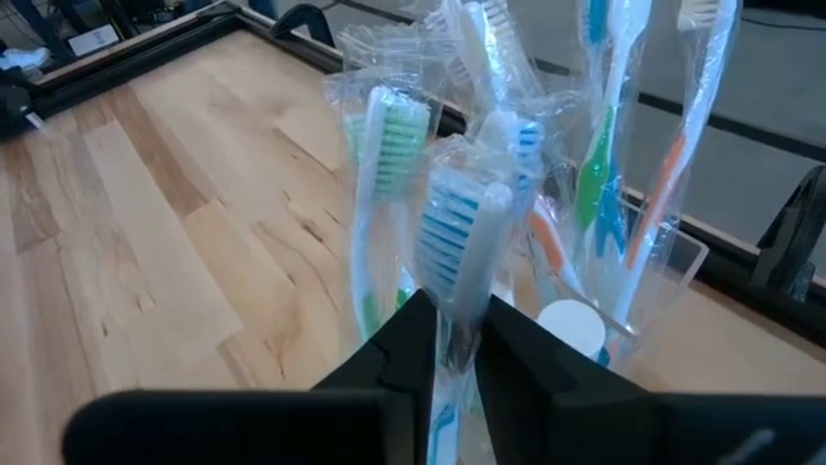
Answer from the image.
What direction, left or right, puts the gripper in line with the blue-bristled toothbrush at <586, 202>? right
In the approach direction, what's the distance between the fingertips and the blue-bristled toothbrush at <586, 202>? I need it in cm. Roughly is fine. 8 cm
